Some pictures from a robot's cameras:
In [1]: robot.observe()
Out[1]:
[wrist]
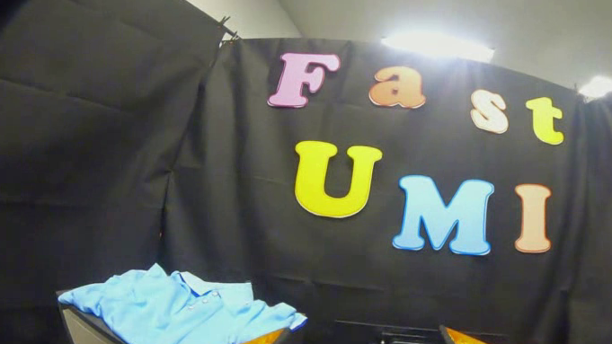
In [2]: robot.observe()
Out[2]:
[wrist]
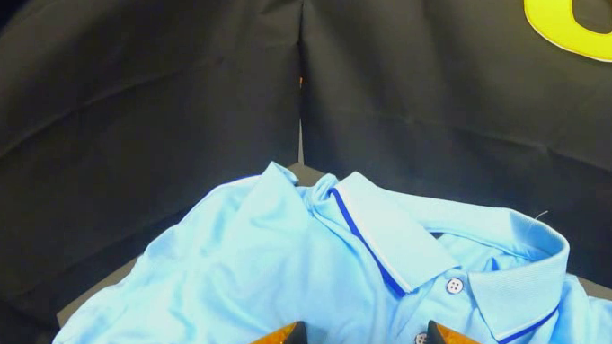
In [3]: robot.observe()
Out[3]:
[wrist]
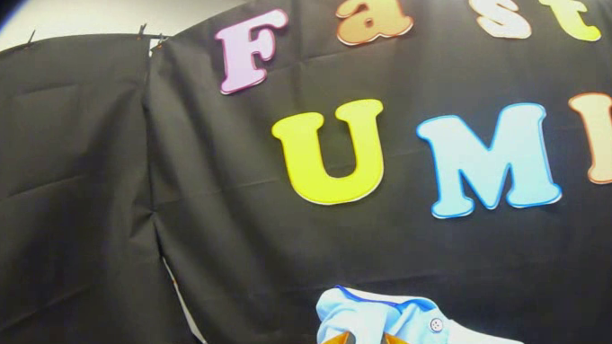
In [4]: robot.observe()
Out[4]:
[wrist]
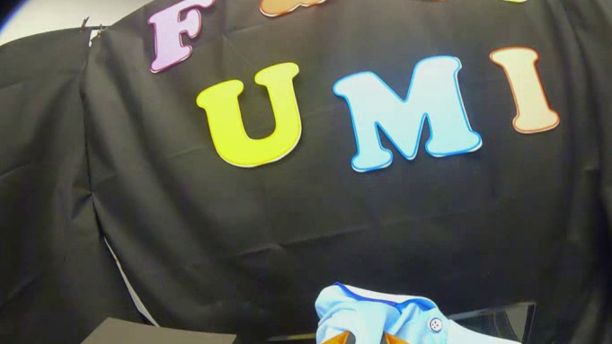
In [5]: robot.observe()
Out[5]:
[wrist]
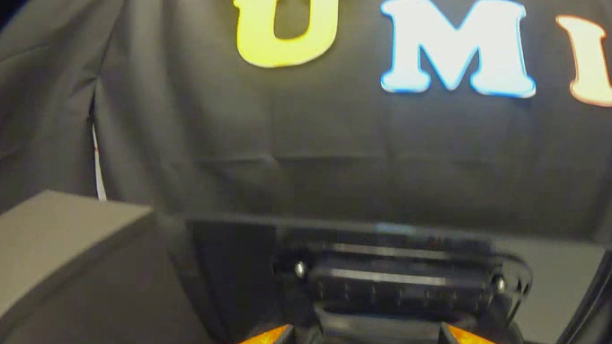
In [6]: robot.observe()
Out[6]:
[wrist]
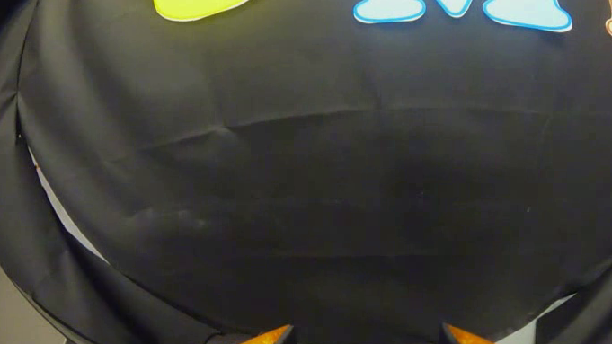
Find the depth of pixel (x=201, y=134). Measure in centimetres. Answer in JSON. {"answer_cm": 59.4}
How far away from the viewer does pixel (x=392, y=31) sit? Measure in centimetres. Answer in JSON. {"answer_cm": 41.5}
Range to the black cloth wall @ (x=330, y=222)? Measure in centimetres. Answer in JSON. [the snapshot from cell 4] {"answer_cm": 83.3}
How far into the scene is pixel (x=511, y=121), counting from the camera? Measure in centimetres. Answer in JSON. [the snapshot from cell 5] {"answer_cm": 55.4}
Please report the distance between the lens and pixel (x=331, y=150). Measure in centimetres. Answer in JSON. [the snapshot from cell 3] {"answer_cm": 84.8}
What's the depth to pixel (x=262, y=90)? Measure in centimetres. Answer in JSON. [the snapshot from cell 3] {"answer_cm": 91.4}
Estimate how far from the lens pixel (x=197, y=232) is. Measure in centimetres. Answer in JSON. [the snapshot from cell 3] {"answer_cm": 88.7}
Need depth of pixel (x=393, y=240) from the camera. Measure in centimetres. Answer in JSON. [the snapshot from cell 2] {"answer_cm": 16.6}
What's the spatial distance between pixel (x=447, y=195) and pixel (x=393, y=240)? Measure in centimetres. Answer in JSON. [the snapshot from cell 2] {"answer_cm": 58.2}
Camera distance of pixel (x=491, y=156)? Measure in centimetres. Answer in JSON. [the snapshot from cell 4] {"answer_cm": 69.8}
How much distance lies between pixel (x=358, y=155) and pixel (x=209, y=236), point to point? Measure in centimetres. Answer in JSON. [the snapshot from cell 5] {"answer_cm": 51.0}
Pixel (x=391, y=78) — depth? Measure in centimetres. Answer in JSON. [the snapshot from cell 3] {"answer_cm": 79.0}
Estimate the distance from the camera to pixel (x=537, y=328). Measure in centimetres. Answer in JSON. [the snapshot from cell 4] {"answer_cm": 69.3}
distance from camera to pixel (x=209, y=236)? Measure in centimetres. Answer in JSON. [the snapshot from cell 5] {"answer_cm": 83.2}
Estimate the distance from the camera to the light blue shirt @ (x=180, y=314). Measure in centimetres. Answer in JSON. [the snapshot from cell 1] {"answer_cm": 37.6}
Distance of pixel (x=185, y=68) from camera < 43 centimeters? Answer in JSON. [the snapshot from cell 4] {"answer": false}
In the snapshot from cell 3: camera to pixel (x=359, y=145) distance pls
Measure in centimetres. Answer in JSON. {"answer_cm": 81.8}
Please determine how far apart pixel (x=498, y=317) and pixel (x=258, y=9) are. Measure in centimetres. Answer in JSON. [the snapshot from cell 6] {"answer_cm": 116.9}
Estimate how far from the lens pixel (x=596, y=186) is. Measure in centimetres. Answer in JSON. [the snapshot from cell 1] {"answer_cm": 77.6}
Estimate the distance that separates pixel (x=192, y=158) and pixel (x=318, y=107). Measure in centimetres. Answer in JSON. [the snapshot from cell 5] {"answer_cm": 39.0}
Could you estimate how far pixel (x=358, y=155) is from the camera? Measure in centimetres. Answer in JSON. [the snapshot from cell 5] {"answer_cm": 70.1}
